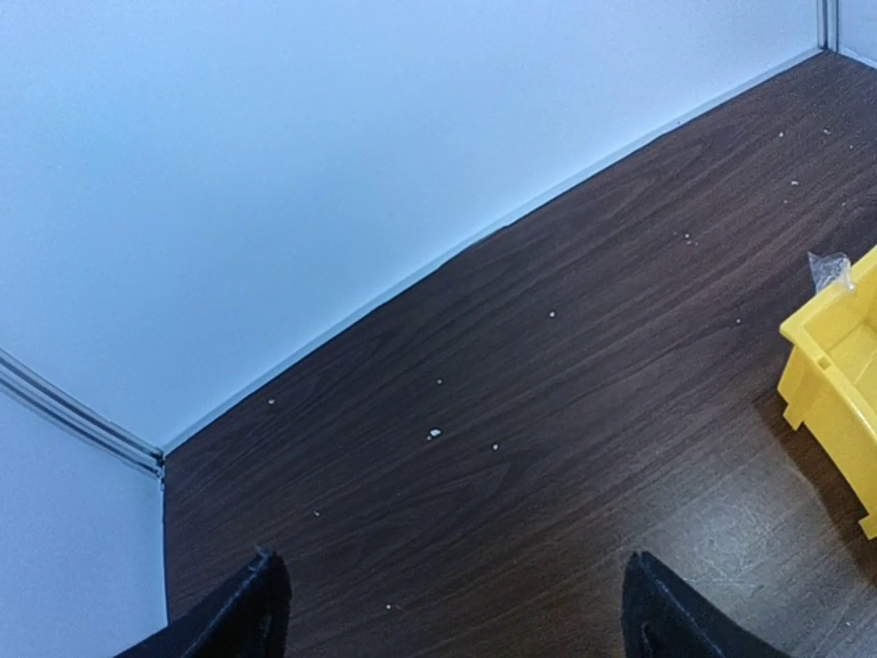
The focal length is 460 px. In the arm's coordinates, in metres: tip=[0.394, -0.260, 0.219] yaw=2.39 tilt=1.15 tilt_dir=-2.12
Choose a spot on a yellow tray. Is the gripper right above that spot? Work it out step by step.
Yellow tray: at (829, 376)
Spot straight below the gripper: (591, 625)
Error right in the picture ~ 0.157 m
Error up in the picture ~ 0.085 m
Picture right, in the arm's axes = (cos(yaw), sin(yaw)) = (cos(2.39), sin(2.39)) = (-0.731, 0.683)
Picture up, in the arm's axes = (-sin(yaw), cos(yaw)) = (-0.683, -0.731)
Move = error right * picture right + error up * picture up = 0.157 * (-0.731, 0.683) + 0.085 * (-0.683, -0.731) = (-0.173, 0.045) m
Goal = tip + move = (0.394, -0.260) + (-0.173, 0.045) = (0.221, -0.215) m
Length of the move = sqrt((-0.173)**2 + 0.045**2) = 0.179 m
Lined up (within 0.02 m)? 0.179 >= 0.02, so no
